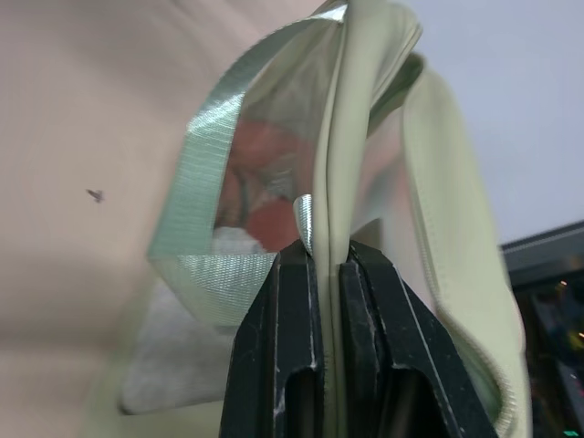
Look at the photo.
<question>How much distance separates the camera from the spot at pixel column 437, row 366? [cm] Roughly is fine.</question>
<answer>6</answer>
<question>How much distance separates the camera from the spot at pixel column 300, row 278? [cm] Roughly is fine.</question>
<answer>7</answer>
<question>How much distance separates the camera from the spot at pixel column 325, row 26? [cm] Roughly is fine.</question>
<answer>12</answer>
<question>How much distance separates the camera from the spot at pixel column 357, row 302? [cm] Roughly is fine.</question>
<answer>7</answer>
<question>How much distance separates the camera from the spot at pixel column 318, row 269? [cm] Roughly is fine.</question>
<answer>8</answer>
<question>How much distance separates the camera from the spot at pixel column 352, row 258? [cm] Roughly is fine.</question>
<answer>8</answer>
<question>If I'm looking through this camera, how far away is the spot at pixel column 165, row 379? [cm] Roughly is fine.</question>
<answer>15</answer>
<question>Measure the straight-line distance from the spot at pixel column 300, row 278 to the spot at pixel column 325, row 26. [cm] Roughly is fine.</question>
<answer>9</answer>
